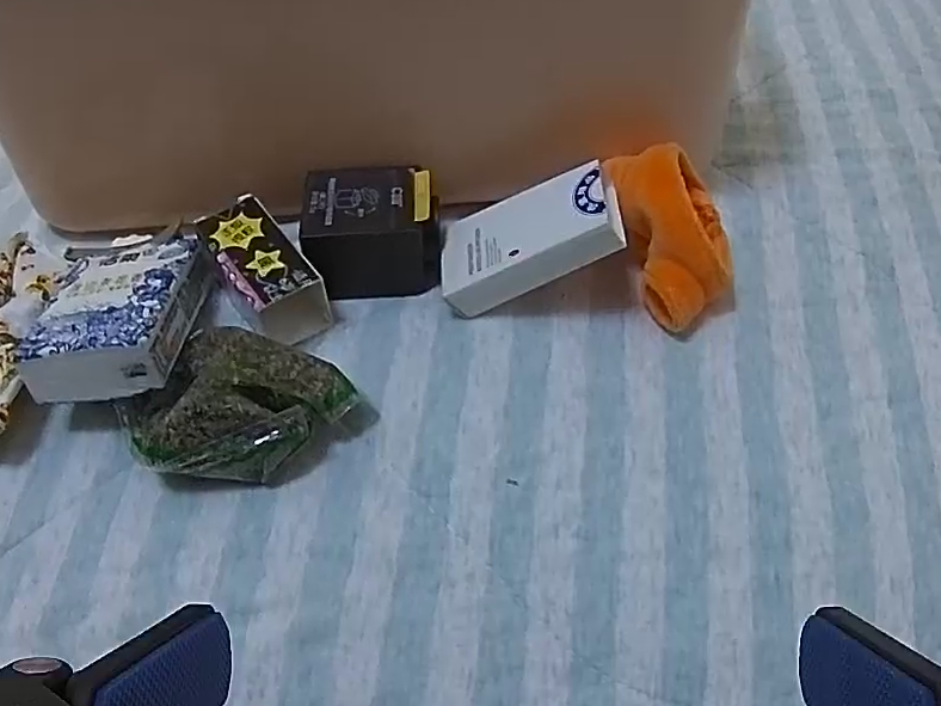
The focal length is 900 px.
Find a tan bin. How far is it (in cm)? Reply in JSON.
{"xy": [364, 47], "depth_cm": 25.0}
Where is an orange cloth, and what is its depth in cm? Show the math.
Pixel: (681, 238)
Edges: (649, 147), (699, 322)
Size in the image = sqrt((699 - 649)^2 + (322 - 147)^2) = 182 px
True size ≈ 6.1 cm
Depth = focal length * true size / size in the image = 900 * 6.1 / 182 = 30.2 cm
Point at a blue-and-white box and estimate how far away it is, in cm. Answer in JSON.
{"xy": [122, 315], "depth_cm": 24.6}
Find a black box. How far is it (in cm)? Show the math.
Pixel: (370, 234)
Edges: (366, 168), (374, 297)
Size in the image = sqrt((374 - 366)^2 + (297 - 168)^2) = 129 px
True size ≈ 4.4 cm
Depth = focal length * true size / size in the image = 900 * 4.4 / 129 = 30.7 cm
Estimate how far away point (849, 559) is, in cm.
25.3
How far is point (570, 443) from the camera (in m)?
0.275
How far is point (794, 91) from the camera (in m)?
0.383
